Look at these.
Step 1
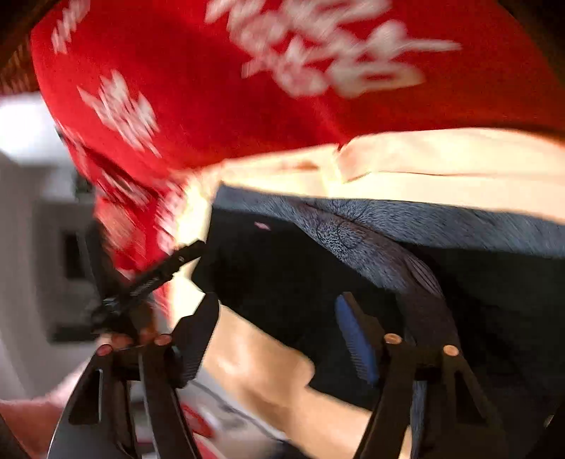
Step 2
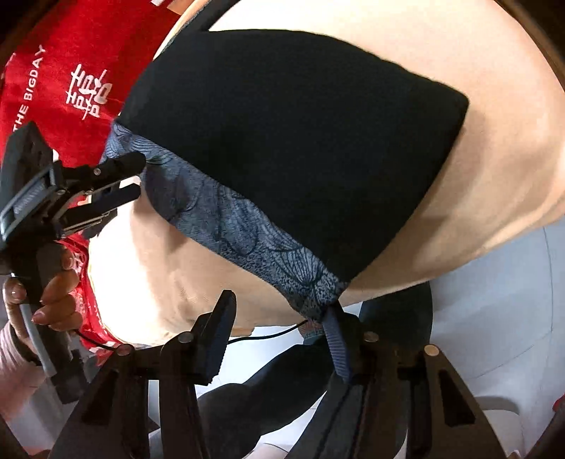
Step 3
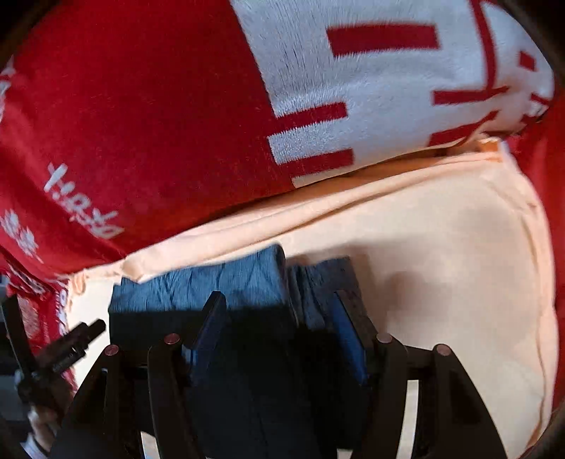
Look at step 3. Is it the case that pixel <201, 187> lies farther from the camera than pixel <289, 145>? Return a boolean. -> true
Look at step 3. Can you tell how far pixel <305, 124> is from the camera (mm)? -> Its depth is about 117 mm.
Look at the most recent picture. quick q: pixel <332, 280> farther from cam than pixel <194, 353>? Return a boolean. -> true
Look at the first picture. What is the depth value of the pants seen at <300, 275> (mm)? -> I'd say 239 mm.
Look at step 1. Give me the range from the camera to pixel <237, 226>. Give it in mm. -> The depth is 325 mm.
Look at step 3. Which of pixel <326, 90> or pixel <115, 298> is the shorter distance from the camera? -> Pixel <326, 90> is in front.
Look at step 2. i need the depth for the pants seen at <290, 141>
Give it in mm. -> 130 mm or so.
